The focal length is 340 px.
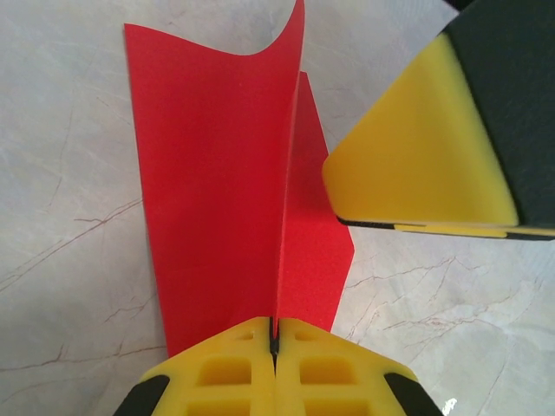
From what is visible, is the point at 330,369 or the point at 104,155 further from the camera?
the point at 104,155

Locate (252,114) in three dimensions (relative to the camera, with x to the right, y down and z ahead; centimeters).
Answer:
(-0.9, -4.2, 15.0)

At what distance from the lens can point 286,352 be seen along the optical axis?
2.77 inches

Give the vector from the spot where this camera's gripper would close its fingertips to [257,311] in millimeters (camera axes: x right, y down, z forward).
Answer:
(-6, 2, 29)

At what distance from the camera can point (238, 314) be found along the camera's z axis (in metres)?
0.119

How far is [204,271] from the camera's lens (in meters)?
0.117

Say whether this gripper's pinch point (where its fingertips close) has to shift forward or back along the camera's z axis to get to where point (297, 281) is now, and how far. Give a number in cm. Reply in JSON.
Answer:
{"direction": "forward", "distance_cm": 4.5}

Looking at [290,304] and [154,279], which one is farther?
[290,304]

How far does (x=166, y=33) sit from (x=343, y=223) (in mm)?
112

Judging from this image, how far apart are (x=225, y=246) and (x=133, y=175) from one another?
0.040 meters

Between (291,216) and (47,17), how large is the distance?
0.374 feet

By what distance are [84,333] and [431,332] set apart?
16.1 cm

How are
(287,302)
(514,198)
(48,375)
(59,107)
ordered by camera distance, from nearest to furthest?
(514,198), (48,375), (59,107), (287,302)

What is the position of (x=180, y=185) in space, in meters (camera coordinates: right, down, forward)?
(-0.033, -0.008, 0.123)

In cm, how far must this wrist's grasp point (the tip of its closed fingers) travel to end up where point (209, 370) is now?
2.7

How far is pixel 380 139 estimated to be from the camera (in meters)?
0.069

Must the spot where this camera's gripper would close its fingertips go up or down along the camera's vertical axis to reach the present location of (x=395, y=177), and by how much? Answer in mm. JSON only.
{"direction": "up", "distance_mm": 42}

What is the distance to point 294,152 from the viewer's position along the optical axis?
0.159 metres

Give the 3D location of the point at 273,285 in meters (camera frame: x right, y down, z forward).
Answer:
(0.000, 0.029, 0.129)

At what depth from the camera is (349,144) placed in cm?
7.6

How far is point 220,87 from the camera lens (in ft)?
0.480

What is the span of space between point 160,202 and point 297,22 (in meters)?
0.140

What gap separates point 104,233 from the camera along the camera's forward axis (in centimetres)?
10.5

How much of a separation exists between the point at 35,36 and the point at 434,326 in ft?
0.699

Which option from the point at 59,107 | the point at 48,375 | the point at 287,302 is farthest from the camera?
the point at 287,302

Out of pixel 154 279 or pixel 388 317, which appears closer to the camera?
pixel 154 279

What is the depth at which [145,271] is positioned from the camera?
108 millimetres
